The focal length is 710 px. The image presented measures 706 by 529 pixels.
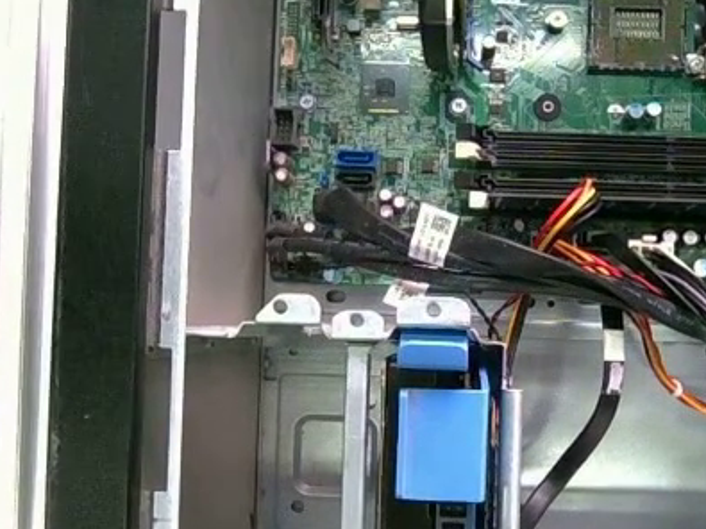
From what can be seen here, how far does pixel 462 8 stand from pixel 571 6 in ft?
0.240

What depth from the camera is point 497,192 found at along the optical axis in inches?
11.36

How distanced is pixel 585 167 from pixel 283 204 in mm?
130

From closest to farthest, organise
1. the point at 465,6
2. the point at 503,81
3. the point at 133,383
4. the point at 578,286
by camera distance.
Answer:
1. the point at 133,383
2. the point at 578,286
3. the point at 465,6
4. the point at 503,81

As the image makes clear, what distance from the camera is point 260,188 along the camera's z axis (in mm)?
311

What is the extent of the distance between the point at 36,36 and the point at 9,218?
0.088m

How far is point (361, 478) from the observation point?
16.7cm

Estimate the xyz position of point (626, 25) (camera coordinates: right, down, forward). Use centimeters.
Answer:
(11.9, -10.4, 30.4)

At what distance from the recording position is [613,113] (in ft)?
0.992

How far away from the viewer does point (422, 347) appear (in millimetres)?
162

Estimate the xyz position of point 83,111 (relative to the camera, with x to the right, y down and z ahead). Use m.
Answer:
(-0.058, -0.033, 0.163)

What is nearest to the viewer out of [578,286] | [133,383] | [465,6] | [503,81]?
[133,383]

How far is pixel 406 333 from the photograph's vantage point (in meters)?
0.167

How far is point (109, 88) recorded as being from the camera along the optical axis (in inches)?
6.42

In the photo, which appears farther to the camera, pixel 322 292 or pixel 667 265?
pixel 322 292

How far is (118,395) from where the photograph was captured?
0.157 m

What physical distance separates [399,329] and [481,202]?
0.129m

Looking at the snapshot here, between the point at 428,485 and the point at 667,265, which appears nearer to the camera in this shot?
the point at 428,485

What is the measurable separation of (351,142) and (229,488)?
0.501 feet

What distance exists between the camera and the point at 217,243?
25.9 cm

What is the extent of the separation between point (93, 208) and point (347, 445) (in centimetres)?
7.8

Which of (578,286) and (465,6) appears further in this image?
(465,6)

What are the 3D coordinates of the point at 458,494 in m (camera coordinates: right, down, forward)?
(0.025, 0.054, 0.161)
